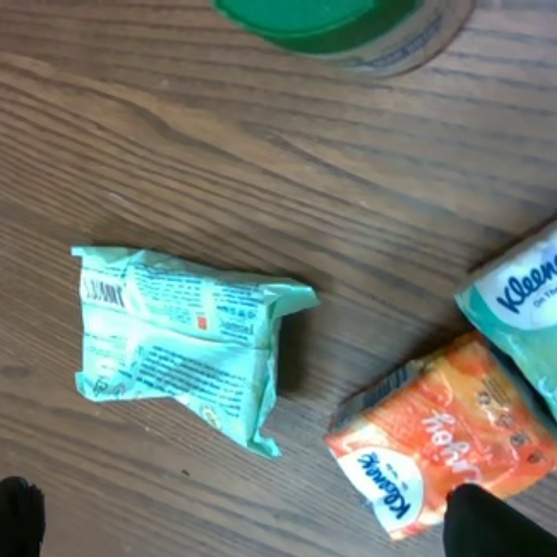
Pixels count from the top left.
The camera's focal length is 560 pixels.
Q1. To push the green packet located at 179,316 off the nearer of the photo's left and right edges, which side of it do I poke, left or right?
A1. Right.

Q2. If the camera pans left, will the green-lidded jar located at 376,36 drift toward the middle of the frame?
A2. No.

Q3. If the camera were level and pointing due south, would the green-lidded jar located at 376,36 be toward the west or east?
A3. West.

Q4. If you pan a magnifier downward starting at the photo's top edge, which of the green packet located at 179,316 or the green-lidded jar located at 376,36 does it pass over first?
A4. The green-lidded jar.

